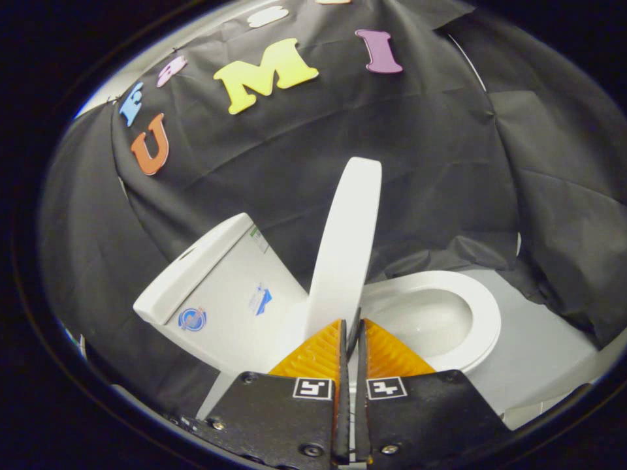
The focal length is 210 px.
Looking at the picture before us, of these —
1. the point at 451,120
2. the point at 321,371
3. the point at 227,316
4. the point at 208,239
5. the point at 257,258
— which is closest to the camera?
the point at 321,371

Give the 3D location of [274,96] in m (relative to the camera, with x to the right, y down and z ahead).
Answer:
(-0.190, -0.620, 0.645)

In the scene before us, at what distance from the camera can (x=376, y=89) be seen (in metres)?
0.587

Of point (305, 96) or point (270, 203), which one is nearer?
point (305, 96)

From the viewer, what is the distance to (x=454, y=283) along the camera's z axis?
0.378 m

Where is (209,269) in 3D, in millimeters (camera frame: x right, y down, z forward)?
(-186, 67, 332)

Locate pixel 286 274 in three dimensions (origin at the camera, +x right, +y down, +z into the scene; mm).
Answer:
(-77, 124, 571)

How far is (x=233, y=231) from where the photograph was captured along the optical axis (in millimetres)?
442

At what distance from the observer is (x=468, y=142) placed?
1.987 ft

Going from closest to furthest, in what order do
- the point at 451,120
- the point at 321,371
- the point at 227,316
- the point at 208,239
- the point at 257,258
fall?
the point at 321,371
the point at 227,316
the point at 208,239
the point at 257,258
the point at 451,120

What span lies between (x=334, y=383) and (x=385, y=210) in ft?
2.964

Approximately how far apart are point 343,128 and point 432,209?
563mm

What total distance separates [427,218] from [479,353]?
76.2 centimetres

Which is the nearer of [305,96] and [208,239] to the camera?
[208,239]

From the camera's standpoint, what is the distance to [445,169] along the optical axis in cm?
71.4

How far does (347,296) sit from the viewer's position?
0.425 ft

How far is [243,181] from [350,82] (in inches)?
25.67

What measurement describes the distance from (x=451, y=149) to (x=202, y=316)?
3.258ft

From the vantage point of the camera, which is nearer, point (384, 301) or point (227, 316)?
point (227, 316)

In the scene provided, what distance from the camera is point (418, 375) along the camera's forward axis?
5.9 centimetres

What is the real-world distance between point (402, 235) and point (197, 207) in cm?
105.2

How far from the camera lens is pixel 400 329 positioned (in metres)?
0.441

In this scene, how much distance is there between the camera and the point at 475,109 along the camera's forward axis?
0.472 metres
